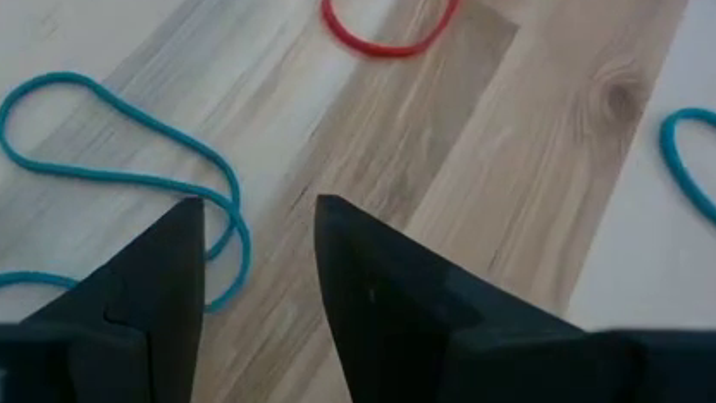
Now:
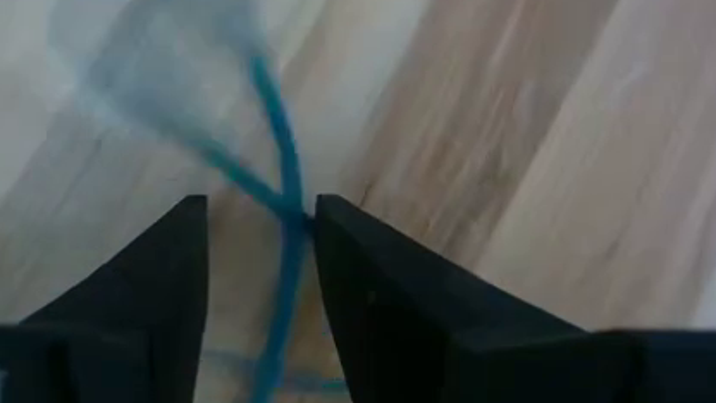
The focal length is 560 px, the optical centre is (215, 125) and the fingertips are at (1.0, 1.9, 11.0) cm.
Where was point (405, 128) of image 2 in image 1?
[334, 150]
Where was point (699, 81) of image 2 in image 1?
[552, 144]
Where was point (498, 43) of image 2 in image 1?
[404, 101]
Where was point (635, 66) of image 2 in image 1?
[505, 128]
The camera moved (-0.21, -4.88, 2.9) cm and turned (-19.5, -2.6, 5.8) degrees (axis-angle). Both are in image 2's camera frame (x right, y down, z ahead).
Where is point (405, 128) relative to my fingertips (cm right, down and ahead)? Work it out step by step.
Match in image 1: (334, 150)
Lens distortion: small
With the camera's turn undone = (334, 150) rotated by (19.5, 2.6, -5.8) degrees = (359, -61)
Shift in y = -61 - 128 = -189 px
Pixels from centre = -61 - 125 = -186 px
Depth = (focal length × move down - pixels from centre × move ahead) / shift = (560 × (-4.88) - (-186) × 2.9) / (-189) = (-2732.8 - (-539.4)) / (-189) = -2193.4 / (-189) = 11.6 cm
Right of the camera = (x - centre x) × depth / focal length = (405 - 215) × 11.6 / 560 = 3.9 cm
Down from the camera = (y - centre y) × depth / focal length = (128 - 125) × 11.6 / 560 = 0.1 cm
From the fingertips = (right, down, depth) - fingertips = (3.9, 0.1, 11.6) - (1.0, 1.9, 11.0) = (2.9, -1.8, 0.6) cm
Between the fingers? maybe
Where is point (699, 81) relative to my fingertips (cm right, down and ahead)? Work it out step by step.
Match in image 1: (552, 144)
Lens distortion: small
With the camera's turn undone = (552, 144) rotated by (19.5, 2.6, -5.8) degrees = (600, -94)
Shift in y = -94 - 81 = -175 px
Pixels from centre = -94 - 125 = -219 px
Depth = (focal length × move down - pixels from centre × move ahead) / shift = (560 × (-4.88) - (-219) × 2.9) / (-175) = (-2732.8 - (-635.1)) / (-175) = -2097.7 / (-175) = 12.0 cm
Right of the camera = (x - centre x) × depth / focal length = (699 - 215) × 12.0 / 560 = 10.4 cm
Down from the camera = (y - centre y) × depth / focal length = (81 - 125) × 12.0 / 560 = -0.9 cm
From the fingertips = (right, down, depth) - fingertips = (10.4, -0.9, 12.0) - (1.0, 1.9, 11.0) = (9.4, -2.8, 1.0) cm
Between the fingers? no
